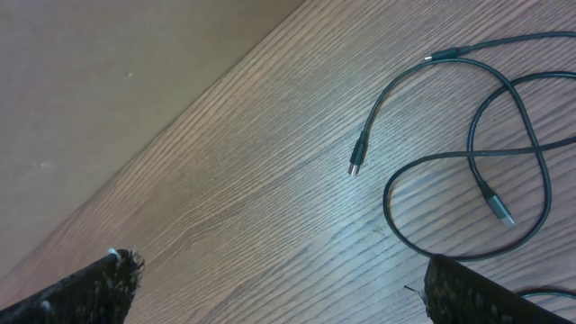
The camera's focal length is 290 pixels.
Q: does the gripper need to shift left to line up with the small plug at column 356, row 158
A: No.
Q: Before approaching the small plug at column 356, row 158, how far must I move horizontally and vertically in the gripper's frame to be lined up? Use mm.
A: right 79; down 63
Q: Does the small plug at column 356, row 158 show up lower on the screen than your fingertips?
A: No.
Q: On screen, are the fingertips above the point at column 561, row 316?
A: Yes.
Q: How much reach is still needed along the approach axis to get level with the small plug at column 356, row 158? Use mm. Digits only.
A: 228
